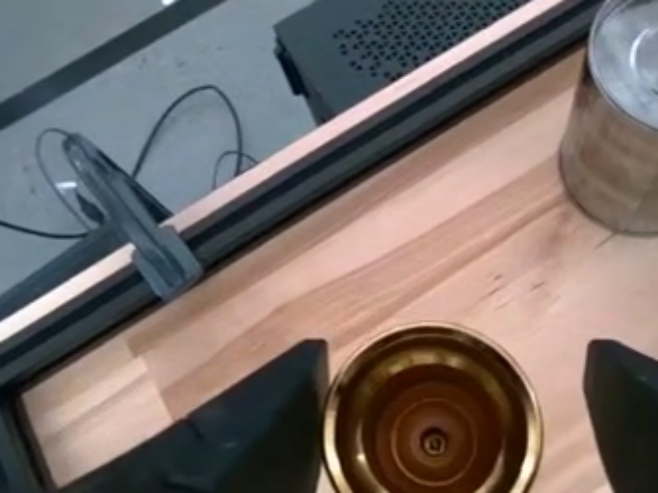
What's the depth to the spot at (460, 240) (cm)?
30 cm

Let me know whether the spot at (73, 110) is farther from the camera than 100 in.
No

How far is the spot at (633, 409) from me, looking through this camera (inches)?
3 in

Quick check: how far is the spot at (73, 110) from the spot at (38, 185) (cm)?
19 cm

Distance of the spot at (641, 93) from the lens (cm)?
22 cm

